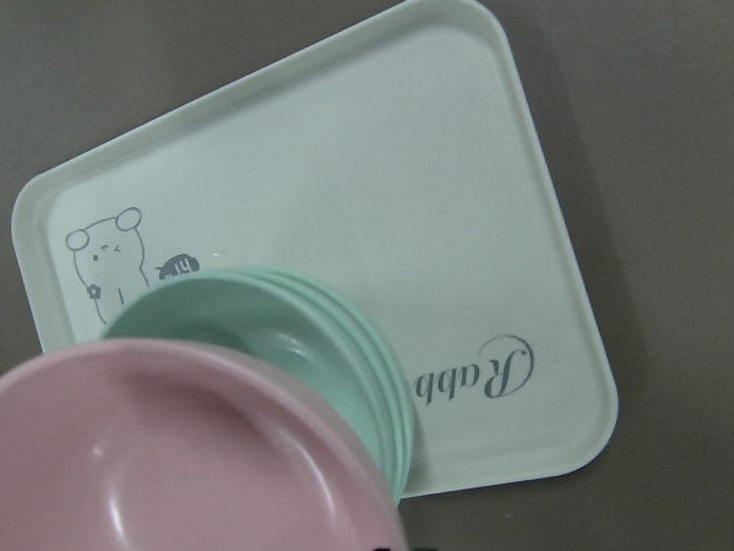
Calculate the distance from the spot at <38, 129> to the spot at <117, 256>.
(1) 9.8 cm (2) 16.0 cm
1
Calculate the distance from the spot at <403, 274> to the spot at <141, 370>.
(1) 7.1 cm (2) 12.6 cm
2
Calculate the distance from the spot at <527, 514> to the spot at <680, 137>.
(1) 17.9 cm (2) 11.1 cm
1
The spot at <141, 370> closer than the spot at <403, 274>?
(1) No (2) Yes
2
Next: the spot at <527, 514> or the spot at <117, 256>, which is closer to the camera?
(1) the spot at <527, 514> (2) the spot at <117, 256>
1
